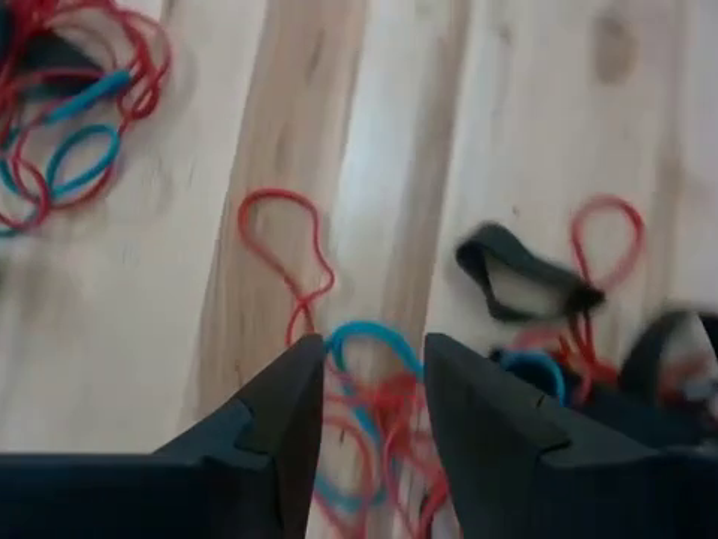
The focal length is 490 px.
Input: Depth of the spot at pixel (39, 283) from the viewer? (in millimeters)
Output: About 183mm from the camera.
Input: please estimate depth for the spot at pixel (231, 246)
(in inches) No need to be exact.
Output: It's about 8in away.
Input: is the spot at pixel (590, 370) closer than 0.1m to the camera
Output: no
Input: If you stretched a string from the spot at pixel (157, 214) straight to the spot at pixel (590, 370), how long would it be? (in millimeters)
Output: roughly 180mm
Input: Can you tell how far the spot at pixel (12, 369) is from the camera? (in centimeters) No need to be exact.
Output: Roughly 18cm.
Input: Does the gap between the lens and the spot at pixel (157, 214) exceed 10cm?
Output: yes
